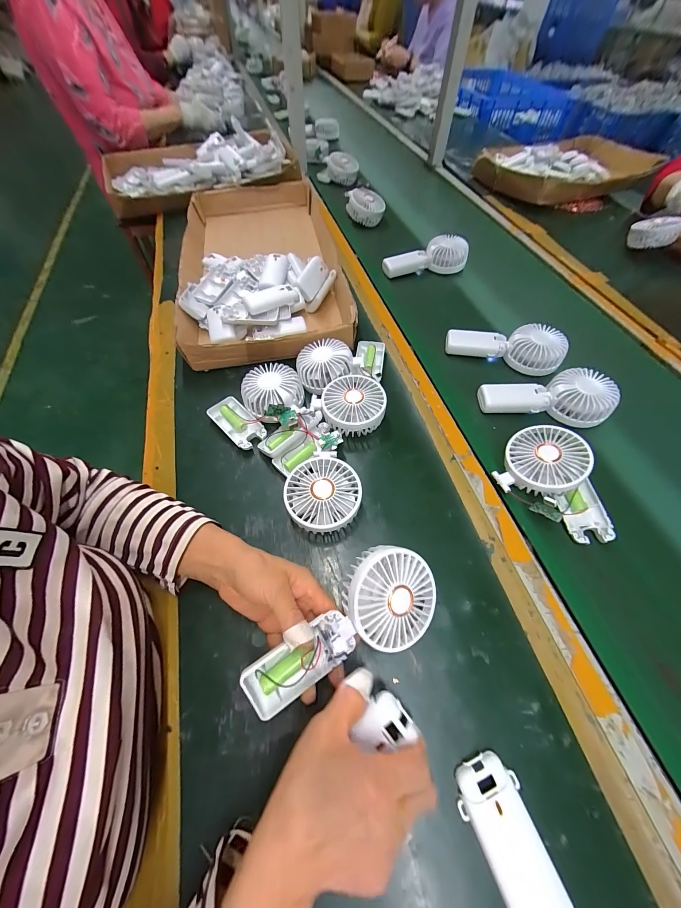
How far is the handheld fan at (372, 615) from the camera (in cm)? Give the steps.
Edge pixels: (261, 720), (424, 559)
Physical size ~ 20.5 cm
Size in pixels = sqrt((424 - 261)**2 + (720 - 559)**2) = 229 px
Focal length ~ 310 px
Depth = focal length * physical size / size in pixels = 310 * 20.5 / 229 = 27.8 cm
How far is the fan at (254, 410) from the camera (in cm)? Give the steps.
Edge pixels: (224, 433), (295, 372)
Physical size ~ 13.3 cm
Size in pixels = sqrt((295 - 224)**2 + (433 - 372)**2) = 94 px
Depth = focal length * physical size / size in pixels = 310 * 13.3 / 94 = 43.9 cm
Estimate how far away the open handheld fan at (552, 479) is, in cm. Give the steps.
Edge pixels: (504, 454), (615, 533)
Physical size ~ 16.0 cm
Size in pixels = sqrt((615 - 504)**2 + (533 - 454)**2) = 136 px
Depth = focal length * physical size / size in pixels = 310 * 16.0 / 136 = 36.5 cm
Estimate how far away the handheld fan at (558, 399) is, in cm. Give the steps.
Edge pixels: (477, 397), (620, 397)
Physical size ~ 20.8 cm
Size in pixels = 620 - 477 = 143 px
Depth = focal length * physical size / size in pixels = 310 * 20.8 / 143 = 45.1 cm
